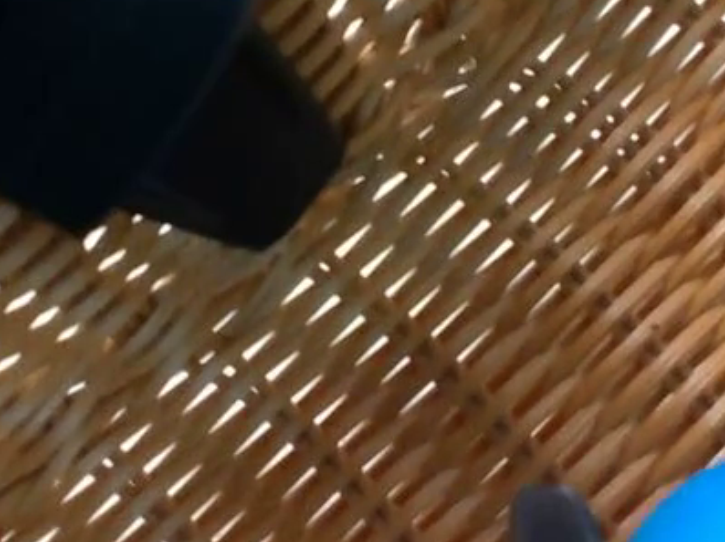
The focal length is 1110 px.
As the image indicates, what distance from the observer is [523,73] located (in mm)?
198

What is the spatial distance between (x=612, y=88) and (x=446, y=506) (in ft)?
0.257

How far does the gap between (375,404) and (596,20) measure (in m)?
0.078

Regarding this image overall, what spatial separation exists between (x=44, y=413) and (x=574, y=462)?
8.9cm

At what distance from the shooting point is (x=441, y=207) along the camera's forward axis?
0.195 m

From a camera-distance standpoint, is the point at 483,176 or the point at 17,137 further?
the point at 483,176

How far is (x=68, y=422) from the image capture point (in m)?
0.190

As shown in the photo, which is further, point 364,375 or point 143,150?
point 364,375

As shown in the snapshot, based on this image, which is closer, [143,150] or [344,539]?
[143,150]

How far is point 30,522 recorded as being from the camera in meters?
0.191

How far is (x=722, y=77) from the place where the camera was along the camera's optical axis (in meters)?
0.196

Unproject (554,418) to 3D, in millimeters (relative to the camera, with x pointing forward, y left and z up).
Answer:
(185, -32, -25)

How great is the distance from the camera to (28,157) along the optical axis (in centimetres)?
12.1

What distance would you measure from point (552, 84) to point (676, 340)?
1.95 inches

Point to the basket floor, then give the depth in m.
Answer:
[510,218], 0.193 m

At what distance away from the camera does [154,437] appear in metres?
0.192

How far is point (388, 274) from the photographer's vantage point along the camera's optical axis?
19.4 centimetres

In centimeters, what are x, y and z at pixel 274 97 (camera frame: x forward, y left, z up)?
(15.3, 1.2, 2.4)
